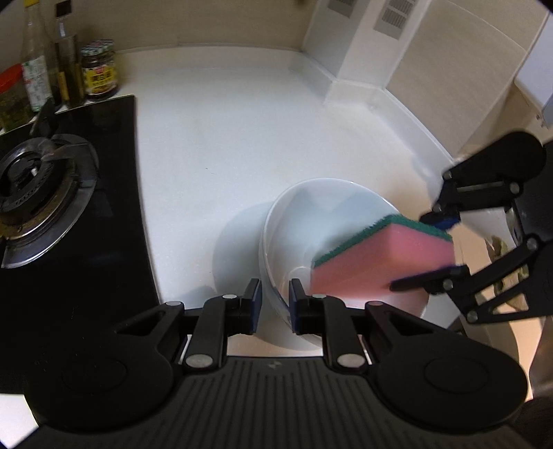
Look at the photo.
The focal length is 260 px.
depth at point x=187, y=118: 35.3cm
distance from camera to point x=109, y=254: 20.8cm
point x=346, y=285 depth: 19.3cm
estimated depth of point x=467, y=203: 15.3cm
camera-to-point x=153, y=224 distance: 24.8cm
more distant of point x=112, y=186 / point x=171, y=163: point x=171, y=163
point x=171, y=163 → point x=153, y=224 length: 9.0cm
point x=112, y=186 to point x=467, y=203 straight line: 34.2cm
